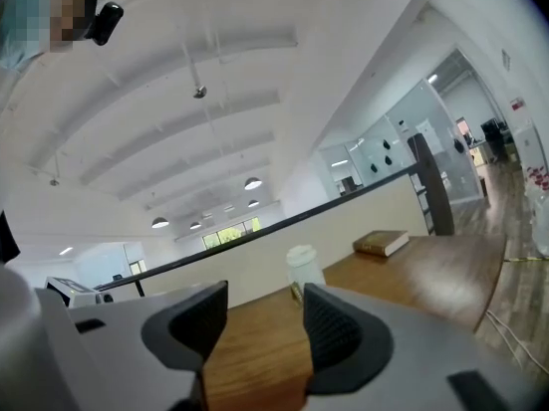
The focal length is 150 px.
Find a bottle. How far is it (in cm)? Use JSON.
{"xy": [303, 270], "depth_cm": 36.1}
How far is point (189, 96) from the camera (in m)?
2.250
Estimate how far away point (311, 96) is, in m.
2.180
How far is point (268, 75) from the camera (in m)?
2.383
